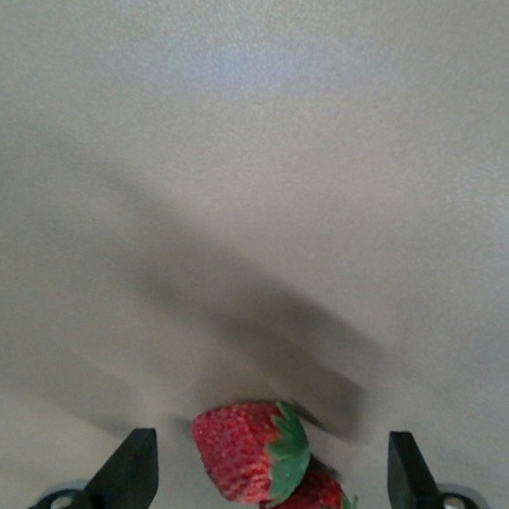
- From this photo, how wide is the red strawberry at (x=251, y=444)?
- Approximately 0.033 meters.
